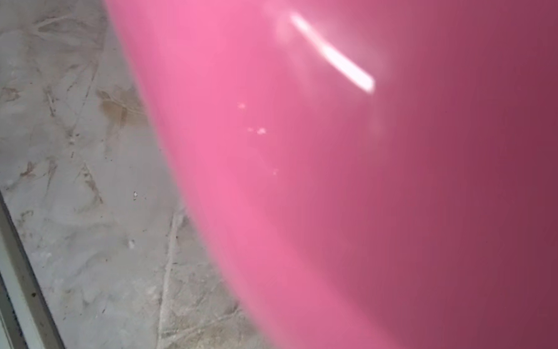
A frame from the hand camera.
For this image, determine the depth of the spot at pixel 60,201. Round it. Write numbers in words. thirty-two centimetres
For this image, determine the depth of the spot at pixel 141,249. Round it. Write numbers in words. twenty-nine centimetres
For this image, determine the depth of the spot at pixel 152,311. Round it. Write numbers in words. twenty-seven centimetres
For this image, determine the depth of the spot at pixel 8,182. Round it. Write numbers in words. thirty-five centimetres
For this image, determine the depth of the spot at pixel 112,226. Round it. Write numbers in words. thirty centimetres
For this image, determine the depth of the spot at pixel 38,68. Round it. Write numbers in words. thirty-eight centimetres
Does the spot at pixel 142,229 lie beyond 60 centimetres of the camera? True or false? false
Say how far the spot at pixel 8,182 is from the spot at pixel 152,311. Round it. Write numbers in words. sixteen centimetres
